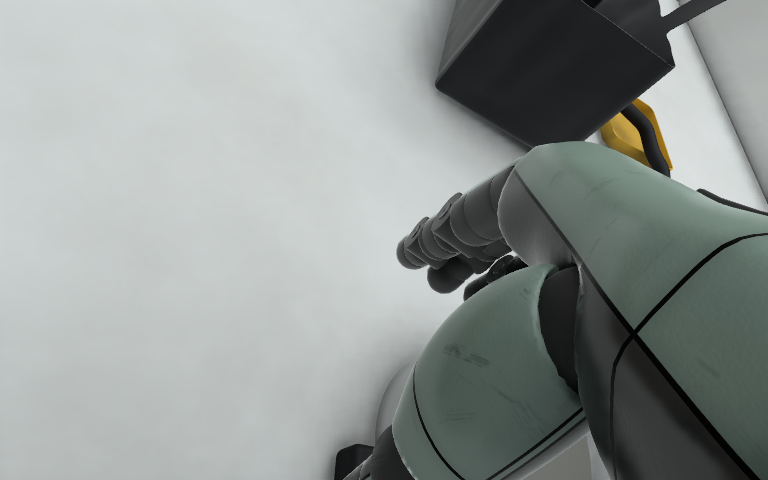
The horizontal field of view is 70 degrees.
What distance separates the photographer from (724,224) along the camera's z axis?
0.071m

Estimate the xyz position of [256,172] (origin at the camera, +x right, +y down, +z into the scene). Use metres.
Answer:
(-0.078, -0.041, 0.338)

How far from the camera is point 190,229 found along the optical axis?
29.5cm

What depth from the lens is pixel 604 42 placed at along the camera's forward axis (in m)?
0.430

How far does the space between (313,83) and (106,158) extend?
0.166 meters

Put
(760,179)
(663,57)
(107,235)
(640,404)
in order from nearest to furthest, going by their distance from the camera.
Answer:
(640,404) → (107,235) → (663,57) → (760,179)

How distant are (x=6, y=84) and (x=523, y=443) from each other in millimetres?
303

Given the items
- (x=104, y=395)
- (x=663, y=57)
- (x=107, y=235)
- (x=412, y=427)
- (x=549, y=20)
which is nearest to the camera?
(x=412, y=427)

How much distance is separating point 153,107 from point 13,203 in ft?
0.315

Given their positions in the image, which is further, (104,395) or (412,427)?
(104,395)

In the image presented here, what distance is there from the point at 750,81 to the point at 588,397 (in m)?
1.103

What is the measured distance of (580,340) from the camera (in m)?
0.077

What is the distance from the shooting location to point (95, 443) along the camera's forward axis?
0.744 ft

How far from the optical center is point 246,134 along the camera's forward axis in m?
0.347

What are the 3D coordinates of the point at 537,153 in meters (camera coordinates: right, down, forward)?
(0.036, -0.020, 0.128)

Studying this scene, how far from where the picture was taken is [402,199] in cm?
39.9

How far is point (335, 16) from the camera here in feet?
1.503

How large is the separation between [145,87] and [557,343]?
30.7 centimetres

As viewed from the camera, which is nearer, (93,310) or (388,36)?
(93,310)

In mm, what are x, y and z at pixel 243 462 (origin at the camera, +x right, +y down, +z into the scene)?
(-65, 103, 255)

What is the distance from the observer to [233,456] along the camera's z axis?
0.254 meters

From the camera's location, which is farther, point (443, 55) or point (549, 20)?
point (443, 55)
